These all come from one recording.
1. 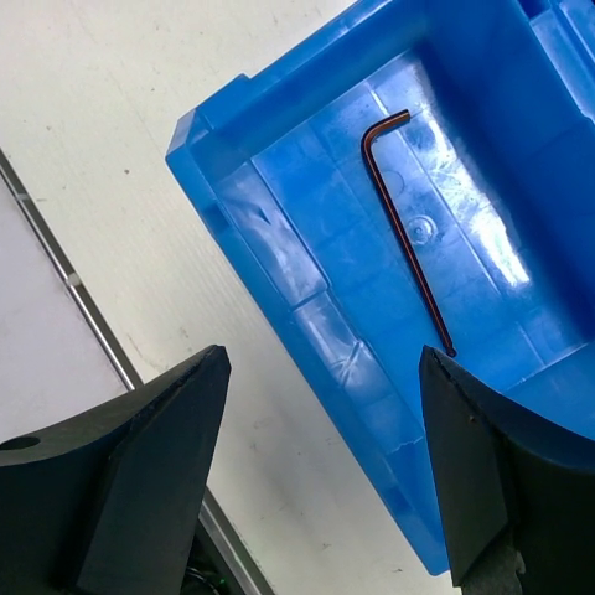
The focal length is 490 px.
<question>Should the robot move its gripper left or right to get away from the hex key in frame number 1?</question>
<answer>Left</answer>
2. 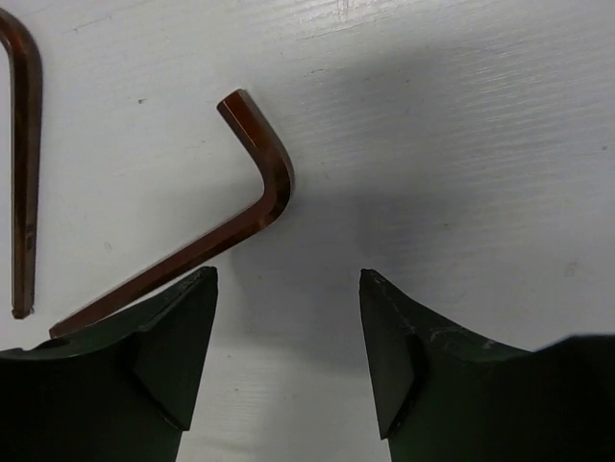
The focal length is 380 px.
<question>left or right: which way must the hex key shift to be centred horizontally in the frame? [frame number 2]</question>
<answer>Right</answer>
